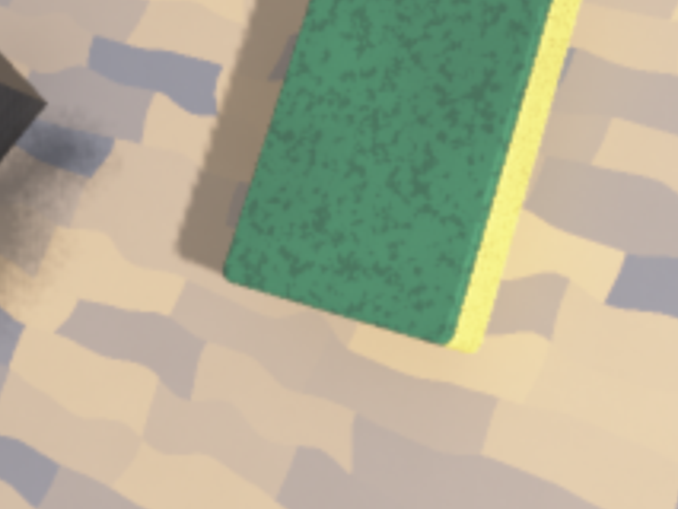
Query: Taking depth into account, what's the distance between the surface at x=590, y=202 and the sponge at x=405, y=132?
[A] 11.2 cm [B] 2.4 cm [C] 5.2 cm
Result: C
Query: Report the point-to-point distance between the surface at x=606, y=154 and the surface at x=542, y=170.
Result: 1.8 cm
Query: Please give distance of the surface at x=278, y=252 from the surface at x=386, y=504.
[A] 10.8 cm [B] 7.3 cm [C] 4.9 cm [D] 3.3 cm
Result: B
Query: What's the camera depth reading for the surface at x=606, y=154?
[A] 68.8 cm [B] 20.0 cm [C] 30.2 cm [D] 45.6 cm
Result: C
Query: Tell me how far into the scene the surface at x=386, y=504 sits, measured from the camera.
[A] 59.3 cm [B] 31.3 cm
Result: B
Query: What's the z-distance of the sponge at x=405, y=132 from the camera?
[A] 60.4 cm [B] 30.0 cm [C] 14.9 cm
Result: B
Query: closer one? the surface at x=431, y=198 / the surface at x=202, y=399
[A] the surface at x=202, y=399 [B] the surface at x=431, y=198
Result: B
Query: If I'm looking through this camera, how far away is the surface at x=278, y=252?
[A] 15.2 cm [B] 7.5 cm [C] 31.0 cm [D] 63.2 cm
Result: C
